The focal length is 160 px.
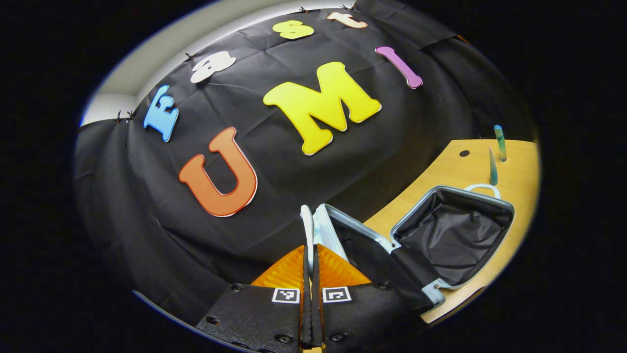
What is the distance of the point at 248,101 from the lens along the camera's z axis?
0.425 meters

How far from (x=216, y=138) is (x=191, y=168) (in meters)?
0.162

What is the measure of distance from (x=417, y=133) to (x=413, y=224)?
0.389 meters

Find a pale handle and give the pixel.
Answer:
(307, 228)

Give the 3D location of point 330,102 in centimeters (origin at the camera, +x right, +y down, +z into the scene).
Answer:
(5.6, -27.1, 43.6)

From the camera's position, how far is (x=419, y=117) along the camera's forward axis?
0.470 meters

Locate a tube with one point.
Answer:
[492,167]

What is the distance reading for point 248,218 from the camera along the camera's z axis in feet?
1.552

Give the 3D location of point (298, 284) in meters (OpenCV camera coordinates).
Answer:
(-0.008, 0.070, 0.071)

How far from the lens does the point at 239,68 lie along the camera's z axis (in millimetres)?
401

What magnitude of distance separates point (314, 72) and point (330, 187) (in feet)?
1.484

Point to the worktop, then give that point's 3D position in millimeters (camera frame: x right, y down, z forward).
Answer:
(441, 171), at (509, -30, 461)

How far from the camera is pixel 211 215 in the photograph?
18.24 inches

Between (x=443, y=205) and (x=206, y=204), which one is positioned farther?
(x=206, y=204)

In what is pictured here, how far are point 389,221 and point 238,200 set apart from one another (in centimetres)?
49.9

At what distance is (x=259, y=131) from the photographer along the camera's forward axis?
0.441 meters

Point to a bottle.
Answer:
(499, 141)

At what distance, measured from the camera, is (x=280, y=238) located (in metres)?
0.489

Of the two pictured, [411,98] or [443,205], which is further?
[411,98]

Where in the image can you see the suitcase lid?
(343, 235)

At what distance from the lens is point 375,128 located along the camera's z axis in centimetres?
46.1
